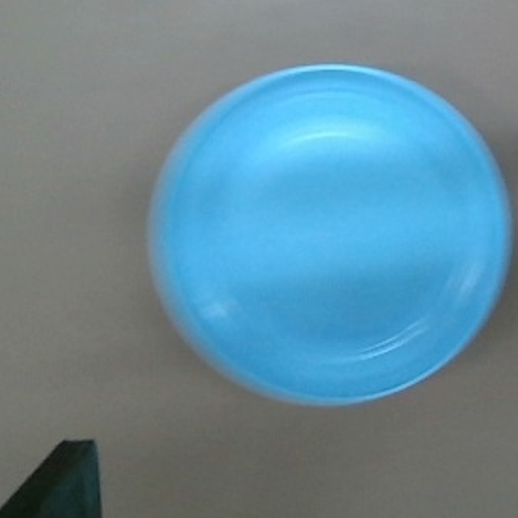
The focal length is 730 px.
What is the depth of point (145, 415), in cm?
45.2
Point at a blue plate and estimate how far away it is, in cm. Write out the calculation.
Location: (328, 228)
Edge pixels: (329, 66), (329, 404)
Size in pixels = 404 - 66 = 338 px
Actual size ≈ 19.7 cm
Depth = focal length × actual size / size in pixels = 730 × 19.7 / 338 = 42.5 cm
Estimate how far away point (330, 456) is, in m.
0.461
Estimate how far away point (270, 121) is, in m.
0.411
